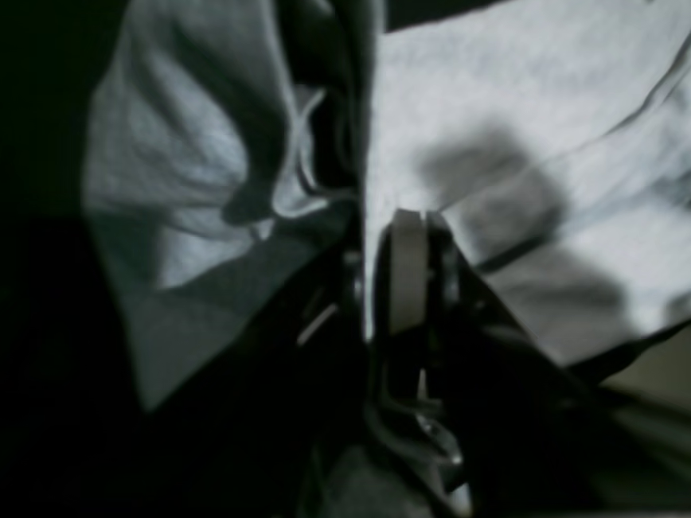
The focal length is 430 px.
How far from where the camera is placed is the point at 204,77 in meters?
0.193

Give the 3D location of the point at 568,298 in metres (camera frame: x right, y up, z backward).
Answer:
(0.121, -0.021, -0.222)

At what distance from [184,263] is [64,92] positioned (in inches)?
3.77

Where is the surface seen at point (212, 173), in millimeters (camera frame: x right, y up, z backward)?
(-57, 37, -198)

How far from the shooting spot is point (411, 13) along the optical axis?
0.236m

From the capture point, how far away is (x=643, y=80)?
23.0cm

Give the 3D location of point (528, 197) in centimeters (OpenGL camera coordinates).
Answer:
(9.6, 3.2, -21.8)

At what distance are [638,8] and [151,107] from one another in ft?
0.919

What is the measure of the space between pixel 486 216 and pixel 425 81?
0.077 m

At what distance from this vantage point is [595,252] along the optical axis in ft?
0.742

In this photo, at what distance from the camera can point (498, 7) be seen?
239 millimetres

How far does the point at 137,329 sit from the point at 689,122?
0.307 metres

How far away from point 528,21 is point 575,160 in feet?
0.276

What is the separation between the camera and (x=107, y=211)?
19.6 cm

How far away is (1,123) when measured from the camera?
20.6 cm

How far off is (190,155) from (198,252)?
4.2 centimetres

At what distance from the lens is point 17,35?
8.31 inches

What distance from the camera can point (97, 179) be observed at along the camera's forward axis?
19.8 cm
